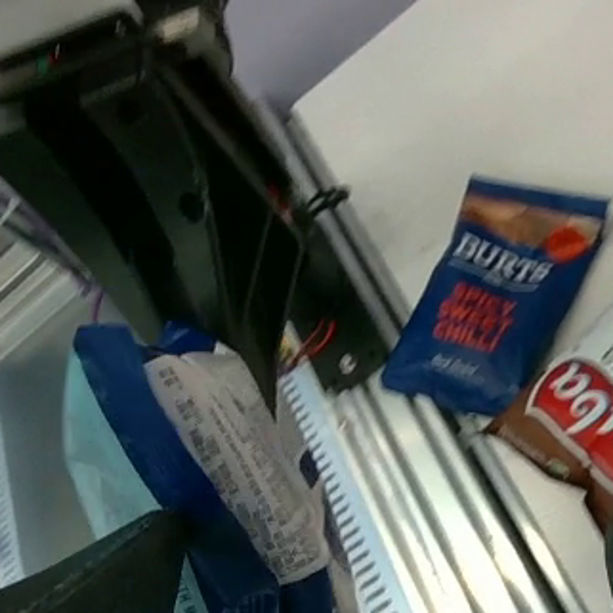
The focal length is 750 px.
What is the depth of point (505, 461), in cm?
56.2
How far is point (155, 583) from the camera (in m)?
0.129
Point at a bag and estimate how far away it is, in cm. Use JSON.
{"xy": [501, 289], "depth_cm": 58.4}
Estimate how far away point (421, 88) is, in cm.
73.5
